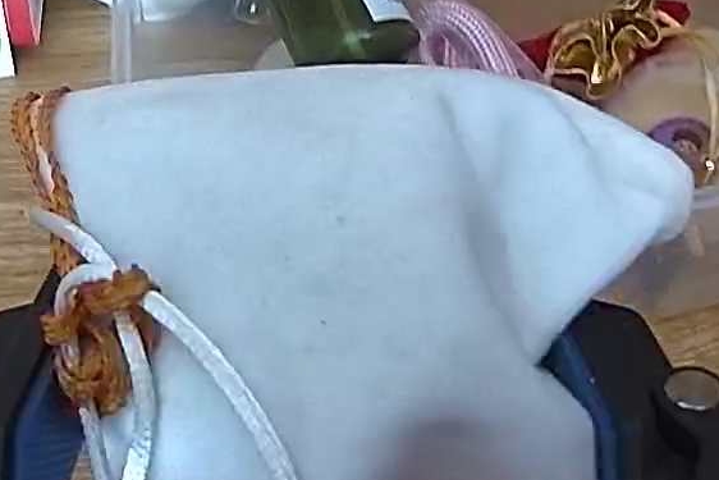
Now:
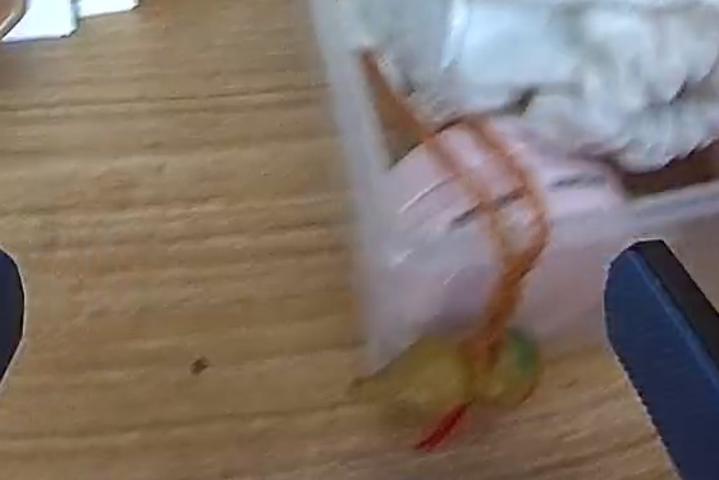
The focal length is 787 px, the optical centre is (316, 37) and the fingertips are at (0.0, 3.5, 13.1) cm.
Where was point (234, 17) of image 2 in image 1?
[98, 84]
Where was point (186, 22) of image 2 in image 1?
[55, 88]
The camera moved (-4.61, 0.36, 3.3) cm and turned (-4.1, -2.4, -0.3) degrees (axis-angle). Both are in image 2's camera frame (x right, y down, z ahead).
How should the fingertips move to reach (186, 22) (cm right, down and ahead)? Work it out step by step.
In image 1: (55, 88)
Lens distortion: too large to triangulate
Depth ≈ 27.8 cm
Right of the camera = (x - centre x) × depth / focal length = (186 - 316) × 27.8 / 787 = -4.6 cm
Down from the camera = (y - centre y) × depth / focal length = (22 - 37) × 27.8 / 787 = -0.5 cm
From the fingertips = (right, down, depth) - fingertips = (-4.6, -0.5, 27.8) - (0.0, 3.5, 13.1) = (-4.6, -4.0, 14.7) cm
Between the fingers? no
